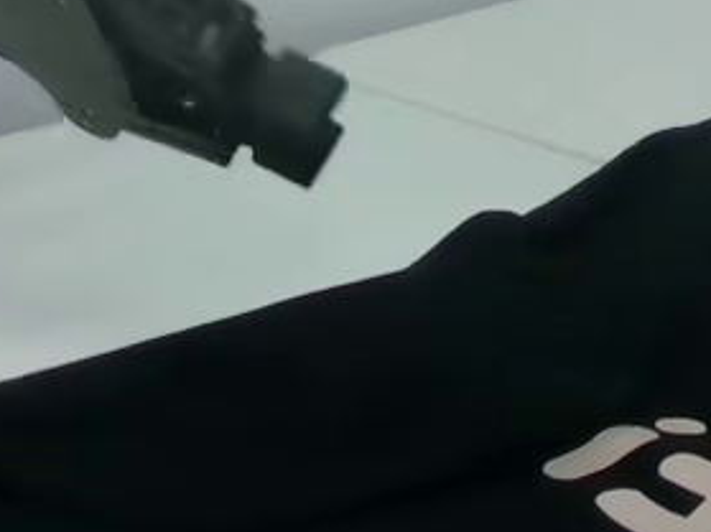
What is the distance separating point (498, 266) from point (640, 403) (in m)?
0.118

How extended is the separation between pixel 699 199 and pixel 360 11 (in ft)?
1.301

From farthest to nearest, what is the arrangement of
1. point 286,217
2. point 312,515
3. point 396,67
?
point 396,67
point 286,217
point 312,515

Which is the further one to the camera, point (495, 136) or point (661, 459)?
point (495, 136)

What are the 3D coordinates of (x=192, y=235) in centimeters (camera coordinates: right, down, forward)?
(-6.8, -1.3, 64.3)

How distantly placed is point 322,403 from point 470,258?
0.121m

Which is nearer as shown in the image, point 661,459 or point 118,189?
point 661,459

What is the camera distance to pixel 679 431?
0.436 m

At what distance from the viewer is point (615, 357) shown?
1.584 feet

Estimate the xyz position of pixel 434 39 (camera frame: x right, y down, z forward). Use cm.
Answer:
(4.7, -13.5, 91.2)

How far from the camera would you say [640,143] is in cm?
67.6

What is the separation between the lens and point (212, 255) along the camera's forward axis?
61.8cm

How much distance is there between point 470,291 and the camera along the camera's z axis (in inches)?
21.36

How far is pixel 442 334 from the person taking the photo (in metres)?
0.510

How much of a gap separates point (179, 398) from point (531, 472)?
0.392 feet

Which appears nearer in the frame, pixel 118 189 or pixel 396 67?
pixel 118 189

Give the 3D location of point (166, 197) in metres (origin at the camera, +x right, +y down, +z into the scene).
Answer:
(-0.085, -0.031, 0.693)

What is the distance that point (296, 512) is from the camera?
41.5 cm

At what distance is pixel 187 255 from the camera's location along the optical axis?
0.621 meters

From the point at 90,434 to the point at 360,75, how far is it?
1.394 ft

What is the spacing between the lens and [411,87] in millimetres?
815

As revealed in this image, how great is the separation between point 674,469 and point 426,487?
6.6 centimetres

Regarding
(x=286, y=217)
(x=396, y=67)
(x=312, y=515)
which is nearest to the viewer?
(x=312, y=515)
